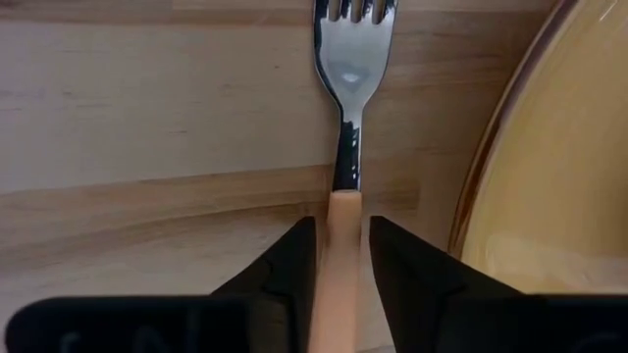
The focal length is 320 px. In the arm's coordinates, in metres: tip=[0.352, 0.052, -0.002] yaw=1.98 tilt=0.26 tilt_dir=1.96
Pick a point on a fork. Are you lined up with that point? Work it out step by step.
Fork: at (345, 117)
Where the gripper would land: (345, 234)
Error right in the picture: about -0.002 m
Error up in the picture: about 0.040 m
Picture right, in the arm's axes = (cos(yaw), sin(yaw)) = (cos(1.98), sin(1.98)) = (-0.398, 0.917)
Picture up, in the arm's axes = (-sin(yaw), cos(yaw)) = (-0.917, -0.398)
Move = error right * picture right + error up * picture up = -0.002 * (-0.398, 0.917) + 0.040 * (-0.917, -0.398) = (-0.036, -0.018) m
Goal = tip + move = (0.352, 0.052) + (-0.036, -0.018) = (0.316, 0.034) m
Distance to move = sqrt((-0.036)^2 + (-0.018)^2) = 0.040 m
Lined up (within 0.02 m)? 0.040 >= 0.02, so no
